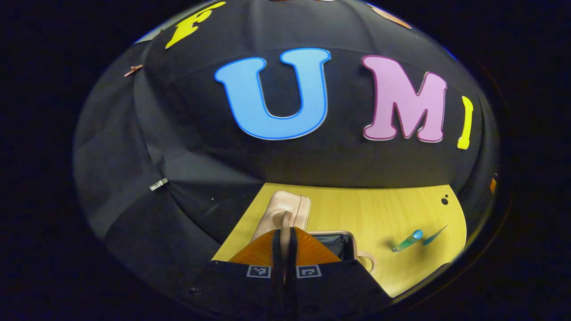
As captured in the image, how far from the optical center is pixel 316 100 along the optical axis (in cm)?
35.0

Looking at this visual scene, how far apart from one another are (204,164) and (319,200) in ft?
1.873

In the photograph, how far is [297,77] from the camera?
1.031 ft

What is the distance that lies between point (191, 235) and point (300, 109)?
836mm

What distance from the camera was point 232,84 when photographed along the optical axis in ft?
1.143

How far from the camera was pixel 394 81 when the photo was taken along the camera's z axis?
9.61 inches

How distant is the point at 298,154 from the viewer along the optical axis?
50.9cm

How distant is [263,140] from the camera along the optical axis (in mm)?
488

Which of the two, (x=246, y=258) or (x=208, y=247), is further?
(x=208, y=247)

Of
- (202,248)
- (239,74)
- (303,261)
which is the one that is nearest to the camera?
(303,261)

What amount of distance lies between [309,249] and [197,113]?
0.584 metres

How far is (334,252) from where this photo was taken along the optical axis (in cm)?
36.6

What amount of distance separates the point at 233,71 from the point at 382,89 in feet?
1.383

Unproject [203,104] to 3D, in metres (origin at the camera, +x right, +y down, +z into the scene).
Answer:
(-0.305, -0.240, 0.412)

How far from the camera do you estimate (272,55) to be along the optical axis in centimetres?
27.8

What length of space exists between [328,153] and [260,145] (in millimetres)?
239

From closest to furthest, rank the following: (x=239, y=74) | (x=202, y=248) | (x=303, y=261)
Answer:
(x=303, y=261), (x=239, y=74), (x=202, y=248)

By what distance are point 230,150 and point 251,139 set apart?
13.5cm

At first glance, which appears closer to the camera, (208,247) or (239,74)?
(239,74)

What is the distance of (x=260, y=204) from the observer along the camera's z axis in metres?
0.630

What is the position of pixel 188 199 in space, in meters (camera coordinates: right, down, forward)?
(-0.509, 0.209, 0.587)

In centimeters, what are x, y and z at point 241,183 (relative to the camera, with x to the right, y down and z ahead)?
(-25.3, 12.4, 73.4)

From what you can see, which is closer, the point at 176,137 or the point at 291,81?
the point at 291,81
